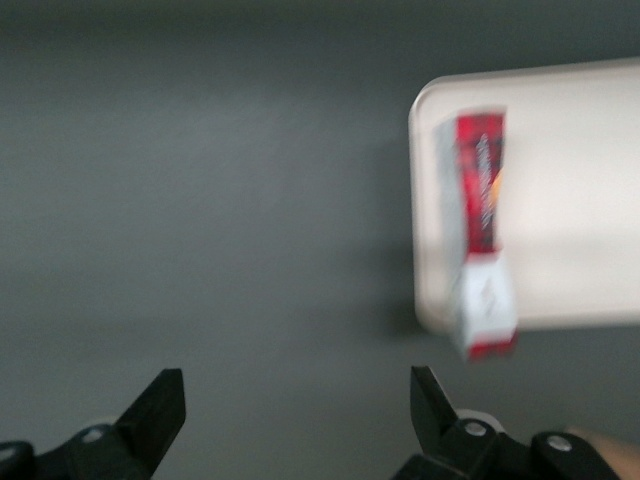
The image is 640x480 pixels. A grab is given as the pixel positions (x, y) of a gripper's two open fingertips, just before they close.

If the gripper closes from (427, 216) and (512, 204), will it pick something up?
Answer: Yes

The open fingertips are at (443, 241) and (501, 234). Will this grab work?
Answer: Yes

